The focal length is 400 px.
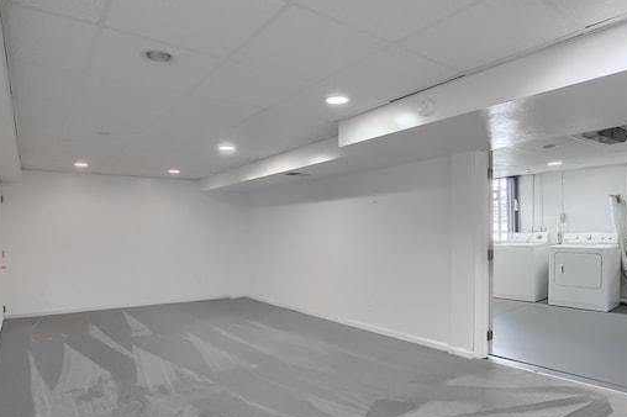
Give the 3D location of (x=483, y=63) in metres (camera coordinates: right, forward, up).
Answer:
(1.04, 2.46, 0.88)

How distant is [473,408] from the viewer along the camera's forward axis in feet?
9.13

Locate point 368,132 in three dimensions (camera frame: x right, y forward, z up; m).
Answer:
(0.47, 3.39, 0.64)

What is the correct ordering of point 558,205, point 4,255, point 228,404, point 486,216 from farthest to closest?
point 558,205 > point 4,255 > point 486,216 > point 228,404

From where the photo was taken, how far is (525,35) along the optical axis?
6.95ft

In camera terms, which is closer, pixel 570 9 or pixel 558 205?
pixel 570 9

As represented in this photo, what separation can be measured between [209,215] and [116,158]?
2556 mm

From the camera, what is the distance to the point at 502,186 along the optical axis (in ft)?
27.0

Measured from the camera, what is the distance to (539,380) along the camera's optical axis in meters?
3.34

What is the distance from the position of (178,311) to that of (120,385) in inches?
126

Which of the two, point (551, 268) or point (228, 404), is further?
point (551, 268)

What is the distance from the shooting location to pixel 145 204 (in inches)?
278

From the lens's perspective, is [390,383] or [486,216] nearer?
[390,383]

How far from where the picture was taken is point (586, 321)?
5432 mm

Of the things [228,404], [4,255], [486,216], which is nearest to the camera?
[228,404]

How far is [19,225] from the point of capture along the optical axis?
5.96 meters

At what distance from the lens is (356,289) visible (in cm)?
539

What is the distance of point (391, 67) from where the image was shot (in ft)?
8.22

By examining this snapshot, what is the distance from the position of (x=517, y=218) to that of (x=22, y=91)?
26.6 ft

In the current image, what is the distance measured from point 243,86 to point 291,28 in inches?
34.4

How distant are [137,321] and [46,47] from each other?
441 centimetres

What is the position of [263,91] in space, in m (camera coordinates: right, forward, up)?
(-0.37, 2.91, 0.85)

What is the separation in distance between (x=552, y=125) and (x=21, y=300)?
282 inches
